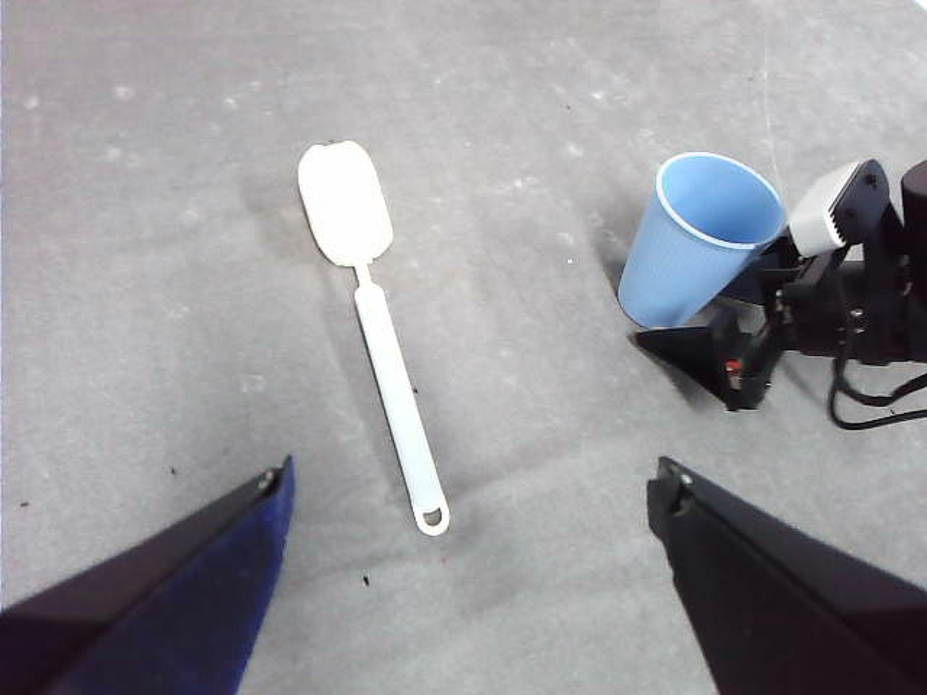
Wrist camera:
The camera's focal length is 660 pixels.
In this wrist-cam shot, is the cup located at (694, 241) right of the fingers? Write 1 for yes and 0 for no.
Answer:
1
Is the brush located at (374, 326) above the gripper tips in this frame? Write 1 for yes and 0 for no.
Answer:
1.
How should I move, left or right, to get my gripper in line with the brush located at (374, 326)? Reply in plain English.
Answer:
The side of the gripper that the brush located at (374, 326) is on is the left.
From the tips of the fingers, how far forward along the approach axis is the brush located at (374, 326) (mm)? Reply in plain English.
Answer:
Moving straight along its axis, the tool tip reaches the level of the brush located at (374, 326) after 281 mm.
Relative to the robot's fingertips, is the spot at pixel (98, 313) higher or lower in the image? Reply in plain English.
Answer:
In the image, the spot at pixel (98, 313) appears higher than the robot's fingertips.
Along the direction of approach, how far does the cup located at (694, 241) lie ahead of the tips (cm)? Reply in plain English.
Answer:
The along-axis distance from the fingertips to the cup located at (694, 241) works out to 27.7 cm.
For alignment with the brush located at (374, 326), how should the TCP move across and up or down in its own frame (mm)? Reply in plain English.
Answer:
To line the gripper up with the brush located at (374, 326) in its own frame, it should move 64 mm left and 61 mm down.
